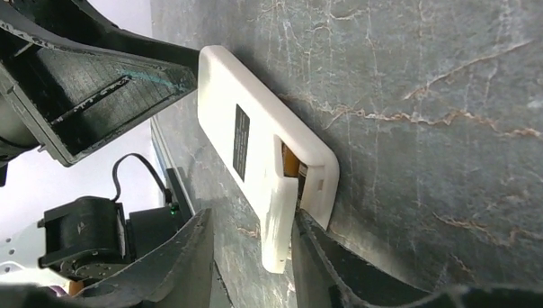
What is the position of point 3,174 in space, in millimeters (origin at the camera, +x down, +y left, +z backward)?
(16, 215, -300)

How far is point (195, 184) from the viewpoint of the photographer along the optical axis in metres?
0.407

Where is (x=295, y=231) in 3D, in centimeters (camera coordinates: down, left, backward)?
(2.6, -0.8, -13.3)

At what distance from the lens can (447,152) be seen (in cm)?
10.0

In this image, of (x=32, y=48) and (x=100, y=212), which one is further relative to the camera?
(x=100, y=212)

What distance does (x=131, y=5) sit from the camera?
2.028 ft

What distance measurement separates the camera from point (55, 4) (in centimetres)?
26.1

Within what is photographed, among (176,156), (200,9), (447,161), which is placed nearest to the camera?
(447,161)

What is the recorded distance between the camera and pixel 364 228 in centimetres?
13.6

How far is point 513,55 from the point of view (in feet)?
0.268

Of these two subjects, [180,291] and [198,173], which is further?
[198,173]

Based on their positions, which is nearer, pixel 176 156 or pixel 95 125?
pixel 95 125

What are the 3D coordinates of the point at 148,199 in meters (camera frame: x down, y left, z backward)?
(0.094, 0.253, -0.788)

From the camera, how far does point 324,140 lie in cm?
15.4

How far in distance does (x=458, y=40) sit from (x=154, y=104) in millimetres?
160

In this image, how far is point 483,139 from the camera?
90 mm

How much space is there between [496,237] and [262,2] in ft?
0.499

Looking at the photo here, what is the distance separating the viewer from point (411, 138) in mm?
111

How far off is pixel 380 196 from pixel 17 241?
419mm

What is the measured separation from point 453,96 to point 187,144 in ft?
1.159

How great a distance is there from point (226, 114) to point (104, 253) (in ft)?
0.889

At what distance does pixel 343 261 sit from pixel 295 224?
0.139ft

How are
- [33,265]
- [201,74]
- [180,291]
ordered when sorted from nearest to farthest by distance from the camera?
[180,291], [201,74], [33,265]
